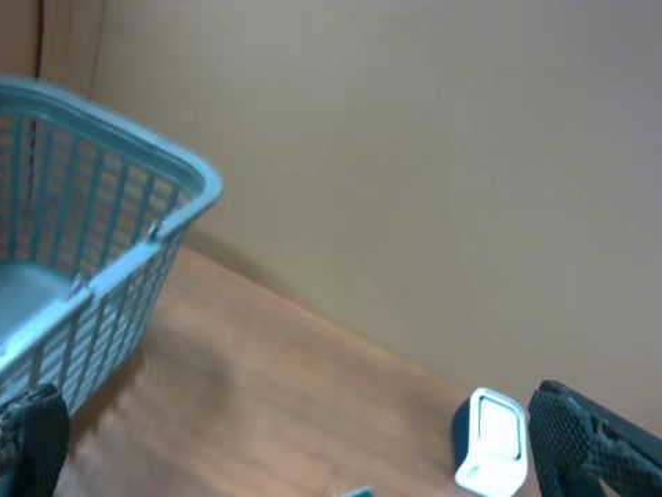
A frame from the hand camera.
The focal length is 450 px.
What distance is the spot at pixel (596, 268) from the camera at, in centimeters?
Close to 68.2 cm.
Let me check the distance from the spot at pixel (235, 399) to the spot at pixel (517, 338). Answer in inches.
Somewhere around 18.6 in.
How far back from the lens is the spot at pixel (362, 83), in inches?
Roughly 25.3 in from the viewpoint.
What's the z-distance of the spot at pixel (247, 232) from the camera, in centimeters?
Roughly 79.7 cm.
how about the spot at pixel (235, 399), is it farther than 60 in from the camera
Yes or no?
no
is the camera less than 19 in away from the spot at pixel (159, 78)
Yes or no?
no
